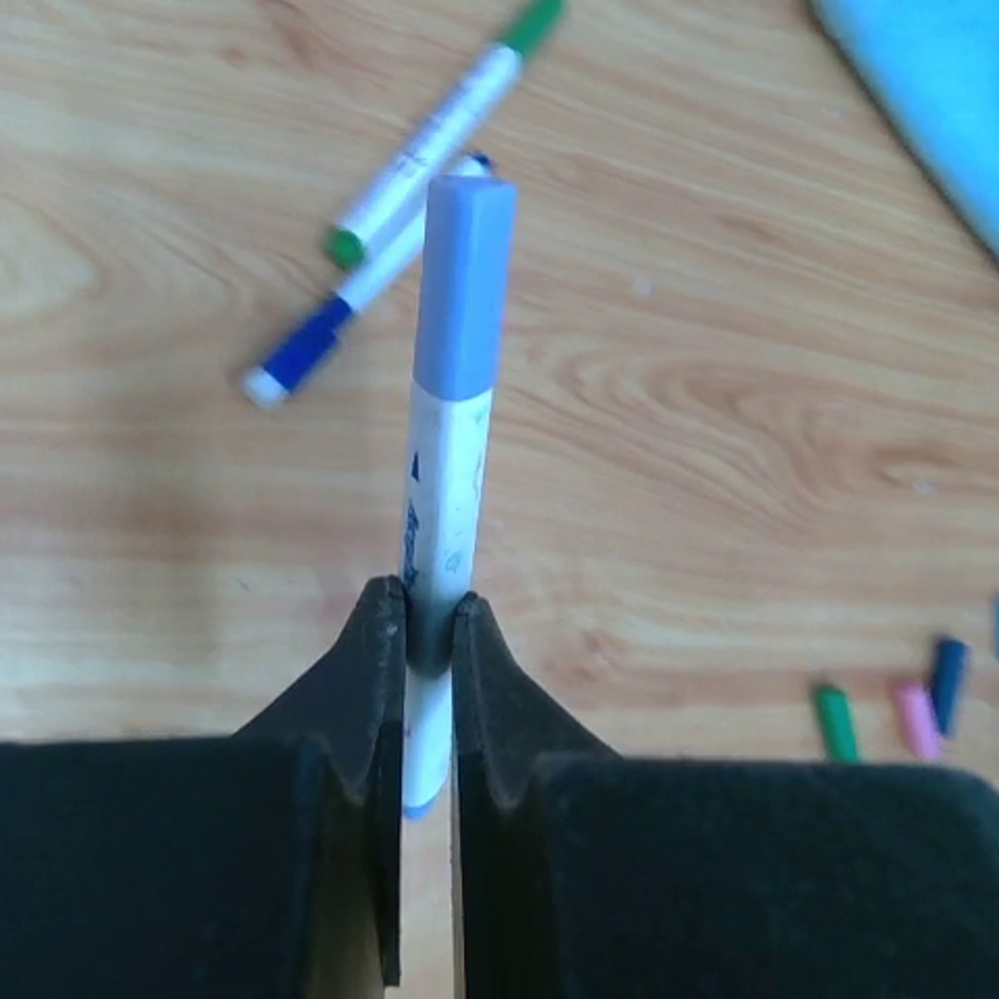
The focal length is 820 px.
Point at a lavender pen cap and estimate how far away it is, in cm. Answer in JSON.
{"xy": [465, 282], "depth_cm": 10.9}
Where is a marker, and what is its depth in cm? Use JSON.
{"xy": [444, 490], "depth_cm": 12.7}
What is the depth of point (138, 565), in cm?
22.9
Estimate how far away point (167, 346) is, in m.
0.232
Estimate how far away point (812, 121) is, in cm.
32.8
